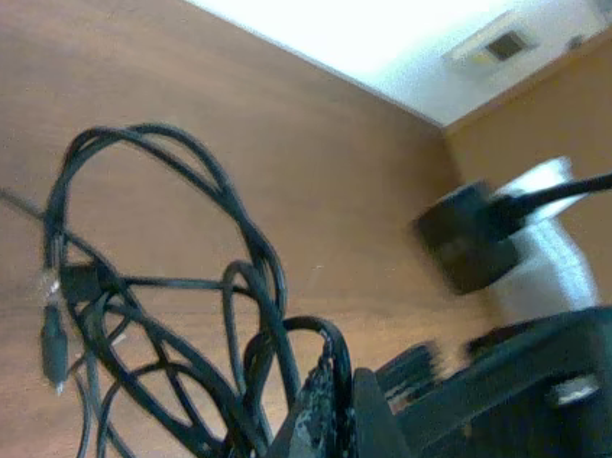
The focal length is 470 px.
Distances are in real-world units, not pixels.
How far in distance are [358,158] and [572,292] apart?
565mm

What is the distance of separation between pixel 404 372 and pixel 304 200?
386 mm

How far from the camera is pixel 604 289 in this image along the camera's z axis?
0.775 m

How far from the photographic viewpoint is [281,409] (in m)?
0.442

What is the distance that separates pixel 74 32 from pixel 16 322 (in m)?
0.275

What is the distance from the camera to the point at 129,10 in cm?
51.2

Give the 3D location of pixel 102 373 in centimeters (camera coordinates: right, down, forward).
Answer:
(-14.6, 10.4, 35.2)

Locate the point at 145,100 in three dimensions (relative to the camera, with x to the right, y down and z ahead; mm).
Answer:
(-157, -127, 479)

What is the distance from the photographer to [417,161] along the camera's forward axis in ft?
2.862

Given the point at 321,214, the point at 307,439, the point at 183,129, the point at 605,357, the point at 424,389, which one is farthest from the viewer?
the point at 321,214

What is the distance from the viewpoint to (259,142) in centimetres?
57.6

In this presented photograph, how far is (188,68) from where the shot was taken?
54.0cm

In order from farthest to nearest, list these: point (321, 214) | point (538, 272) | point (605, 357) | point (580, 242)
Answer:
point (580, 242), point (321, 214), point (538, 272), point (605, 357)

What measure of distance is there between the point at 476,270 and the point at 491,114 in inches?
34.62

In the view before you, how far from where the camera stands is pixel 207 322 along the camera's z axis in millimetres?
429

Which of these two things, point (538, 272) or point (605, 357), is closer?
point (605, 357)

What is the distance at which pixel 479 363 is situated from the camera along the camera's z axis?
12.8 cm

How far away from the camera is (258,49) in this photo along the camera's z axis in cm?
65.1

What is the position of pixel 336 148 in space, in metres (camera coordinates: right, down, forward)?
(0.046, -0.119, 0.692)

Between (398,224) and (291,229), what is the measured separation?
0.240 meters

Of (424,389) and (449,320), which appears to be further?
(449,320)

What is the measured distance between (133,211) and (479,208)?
321 mm
